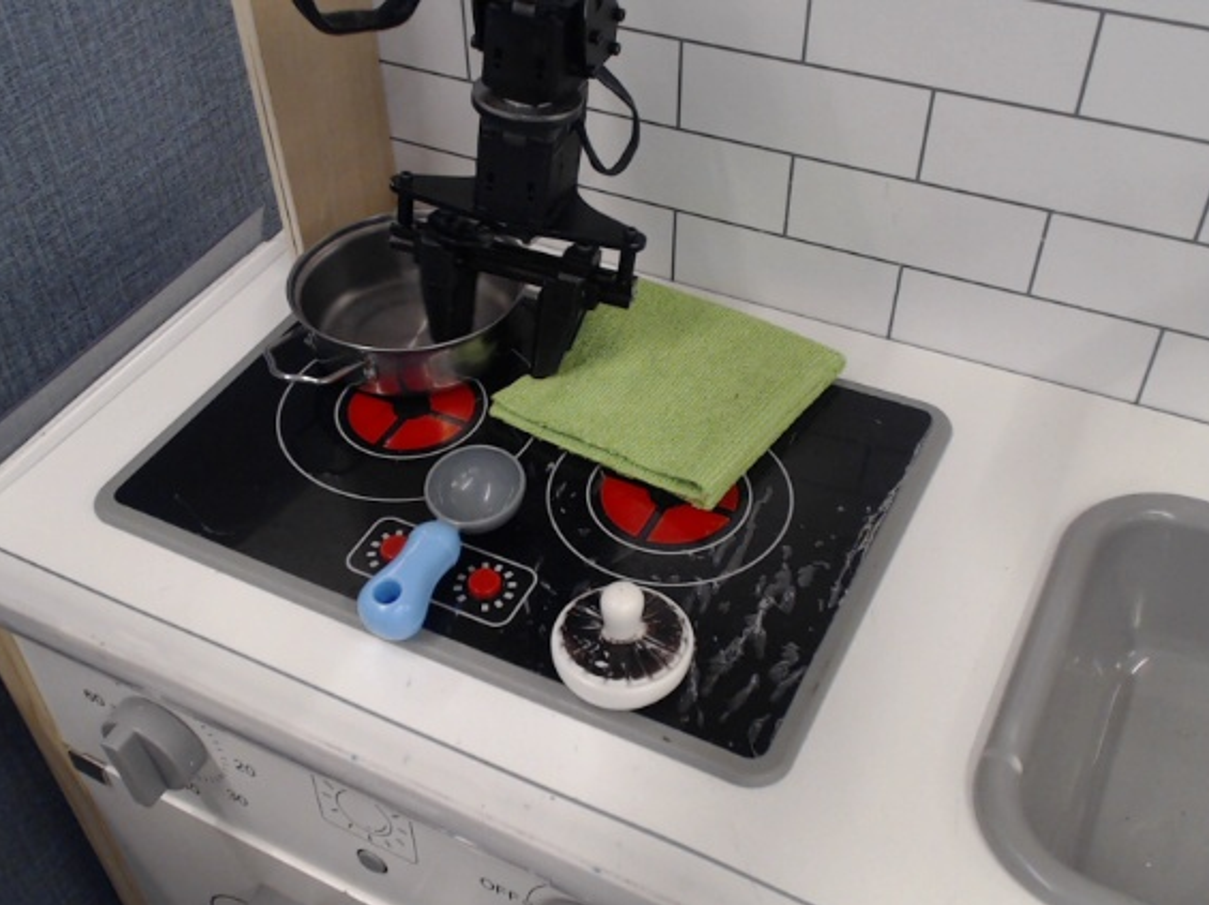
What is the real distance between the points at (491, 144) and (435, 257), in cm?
5.3
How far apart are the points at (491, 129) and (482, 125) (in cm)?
0.3
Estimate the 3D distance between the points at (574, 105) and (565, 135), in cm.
1.8
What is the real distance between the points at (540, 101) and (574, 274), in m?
0.07
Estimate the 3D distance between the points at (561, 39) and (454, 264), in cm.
10.1
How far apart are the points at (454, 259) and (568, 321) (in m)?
0.05
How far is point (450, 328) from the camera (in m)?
0.53
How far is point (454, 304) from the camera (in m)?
0.53
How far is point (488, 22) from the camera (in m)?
0.45
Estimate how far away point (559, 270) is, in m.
0.50
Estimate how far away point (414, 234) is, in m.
0.52
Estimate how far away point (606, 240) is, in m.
0.49
